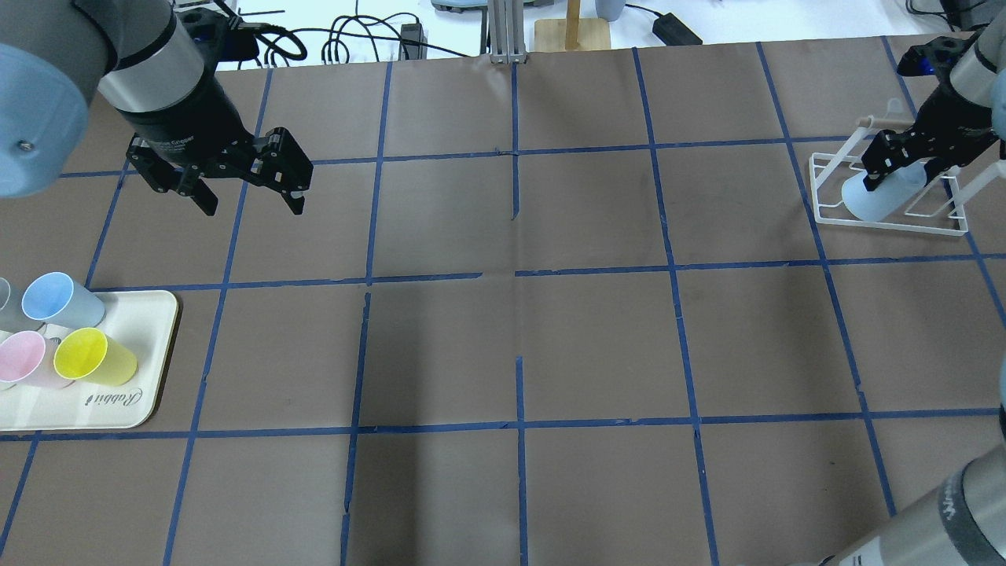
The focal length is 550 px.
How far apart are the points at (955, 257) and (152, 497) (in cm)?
125.1
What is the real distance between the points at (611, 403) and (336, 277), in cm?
48.1
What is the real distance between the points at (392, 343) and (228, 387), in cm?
25.4
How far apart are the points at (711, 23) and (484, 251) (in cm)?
75.9
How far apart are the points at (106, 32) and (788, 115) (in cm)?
100.7
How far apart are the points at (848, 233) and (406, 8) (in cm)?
102.9
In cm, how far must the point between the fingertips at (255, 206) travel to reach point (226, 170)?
8.7
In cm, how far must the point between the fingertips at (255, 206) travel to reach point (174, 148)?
13.8
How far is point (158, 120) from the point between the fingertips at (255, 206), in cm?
16.2
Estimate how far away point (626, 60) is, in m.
1.05
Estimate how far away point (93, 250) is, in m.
0.95
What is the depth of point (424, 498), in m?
0.75
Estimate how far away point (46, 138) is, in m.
0.27
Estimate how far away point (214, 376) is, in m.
0.84
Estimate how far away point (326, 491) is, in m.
0.76
